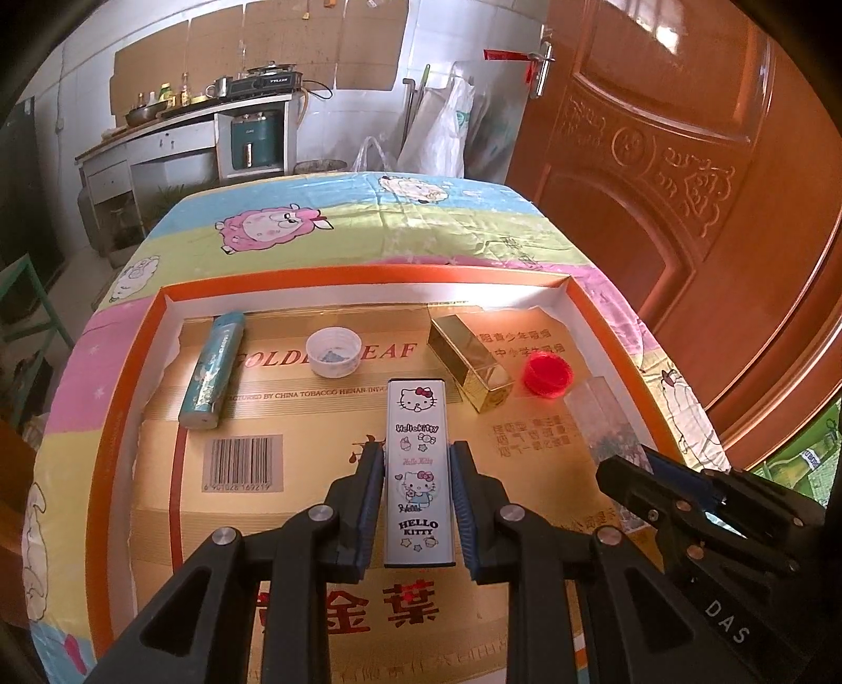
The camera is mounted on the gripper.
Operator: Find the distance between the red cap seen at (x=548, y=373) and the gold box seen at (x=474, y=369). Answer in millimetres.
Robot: 53 millimetres
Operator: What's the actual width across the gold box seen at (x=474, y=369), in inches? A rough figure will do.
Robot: 1 inch
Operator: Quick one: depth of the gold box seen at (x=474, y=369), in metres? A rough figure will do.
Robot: 0.16 metres
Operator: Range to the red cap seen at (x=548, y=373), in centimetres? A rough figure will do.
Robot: 18 centimetres
